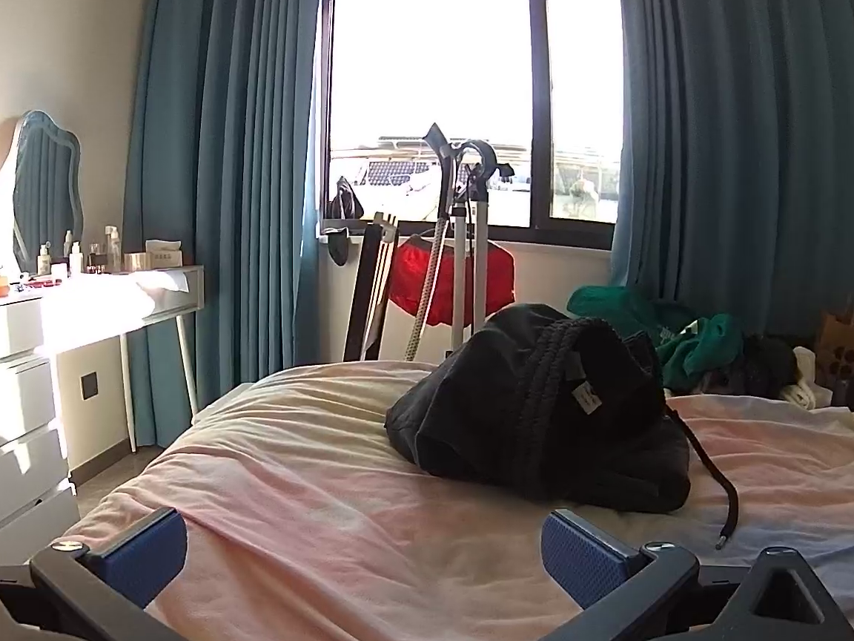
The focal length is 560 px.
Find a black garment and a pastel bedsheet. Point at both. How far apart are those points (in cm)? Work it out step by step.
Black garment: at (543, 408), depth ≈ 51.5 cm
Pastel bedsheet: at (324, 549), depth ≈ 43.2 cm
Gap in the image plane ≈ 23.0 cm
Depth gap = 51.5 - 43.2 = 8.3 cm
Straight-line distance = √(gap in the image plane² + depth gap²) = √(23.0² + 8.3²) = 24.5 cm
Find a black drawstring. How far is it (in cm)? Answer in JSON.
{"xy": [723, 481], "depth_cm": 52.7}
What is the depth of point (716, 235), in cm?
169.4
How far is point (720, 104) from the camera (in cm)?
157.3
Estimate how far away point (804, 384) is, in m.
1.256
